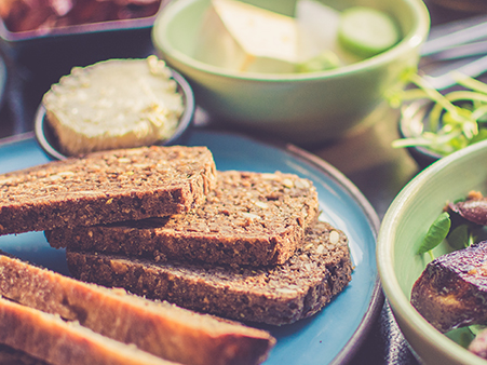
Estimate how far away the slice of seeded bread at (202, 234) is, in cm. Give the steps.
Endpoints: (48, 230), (304, 239)
True span ≈ 10.1 cm
Span in the image = √((304 − 48)² + (239 − 230)²) = 256 px
Focal length ≈ 1140 px
Depth = focal length × true span ÷ span in the image = 1140 × 10.1 ÷ 256 = 45.0 cm
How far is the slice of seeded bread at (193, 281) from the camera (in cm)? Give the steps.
Endpoints: (72, 276), (348, 244)
True span ≈ 10.6 cm
Span in the image = √((348 − 72)² + (276 − 244)²) = 278 px
Depth = focal length × true span ÷ span in the image = 1140 × 10.6 ÷ 278 = 43.5 cm
